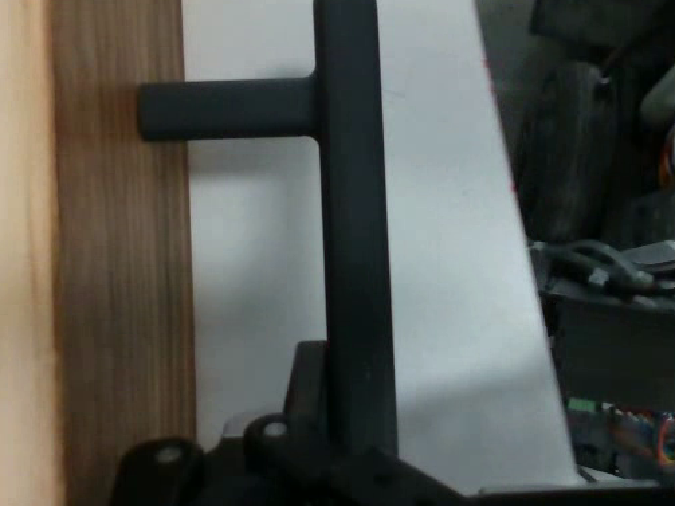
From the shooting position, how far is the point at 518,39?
77.8 cm

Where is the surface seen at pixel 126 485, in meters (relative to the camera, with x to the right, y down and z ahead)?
(-0.031, 0.034, 0.122)

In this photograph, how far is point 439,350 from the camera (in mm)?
243

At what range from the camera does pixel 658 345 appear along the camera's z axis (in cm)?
61.1

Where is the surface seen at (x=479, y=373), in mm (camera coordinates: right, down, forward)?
(43, 36, 241)

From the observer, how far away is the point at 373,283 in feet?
0.566

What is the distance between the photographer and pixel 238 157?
0.824ft

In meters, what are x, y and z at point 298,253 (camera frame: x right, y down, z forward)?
(-0.012, 0.000, 0.248)

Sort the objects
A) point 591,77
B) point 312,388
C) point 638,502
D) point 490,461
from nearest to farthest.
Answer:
point 638,502, point 312,388, point 490,461, point 591,77

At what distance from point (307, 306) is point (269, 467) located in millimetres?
117

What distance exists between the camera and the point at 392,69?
251 mm

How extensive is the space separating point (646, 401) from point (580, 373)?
5.3 cm

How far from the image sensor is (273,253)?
24.8cm

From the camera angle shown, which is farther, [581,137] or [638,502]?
[581,137]

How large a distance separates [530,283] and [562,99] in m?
0.434

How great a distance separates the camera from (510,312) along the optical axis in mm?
242

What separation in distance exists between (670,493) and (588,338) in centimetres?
52.3

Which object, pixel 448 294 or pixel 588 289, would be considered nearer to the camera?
pixel 448 294

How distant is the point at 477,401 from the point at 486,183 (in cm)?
6.6

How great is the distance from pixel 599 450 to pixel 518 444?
0.443 meters

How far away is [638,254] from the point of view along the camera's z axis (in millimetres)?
581

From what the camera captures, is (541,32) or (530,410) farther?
(541,32)

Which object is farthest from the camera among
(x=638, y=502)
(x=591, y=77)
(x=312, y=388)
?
(x=591, y=77)
